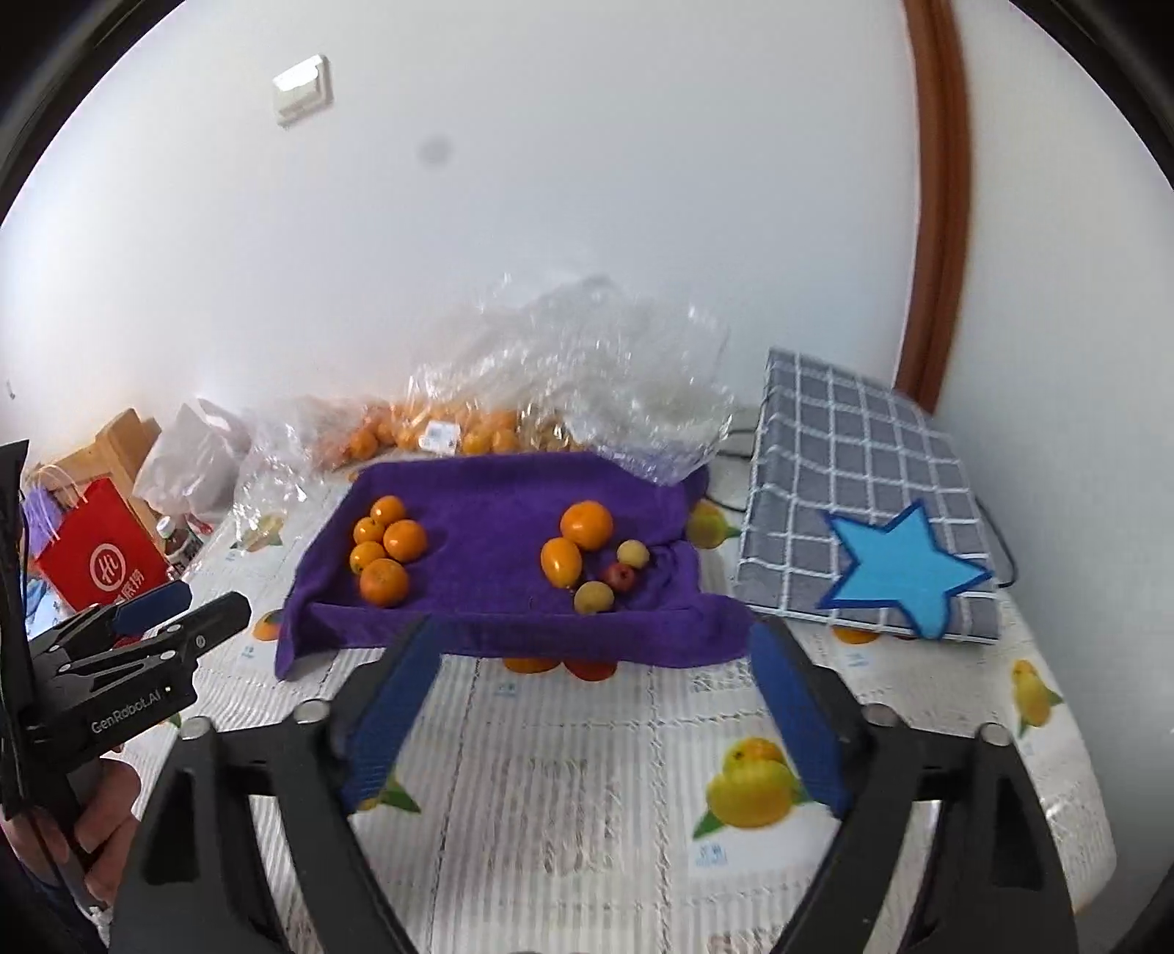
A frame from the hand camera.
- closest to lens, the smooth orange fruit at (585, 521) or the purple towel at (486, 514): the smooth orange fruit
- the smooth orange fruit at (585, 521) width: 42 mm
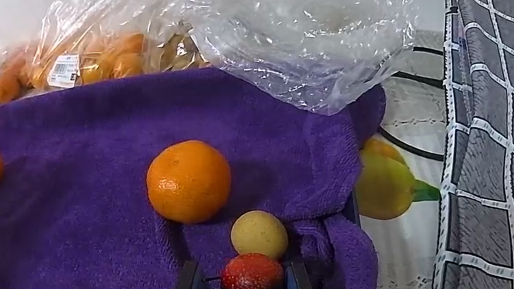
- closest to lens, the pale yellow fruit at (257, 233) or the small red fruit at (251, 282): the small red fruit
- the larger orange at (190, 176) width: 42 mm
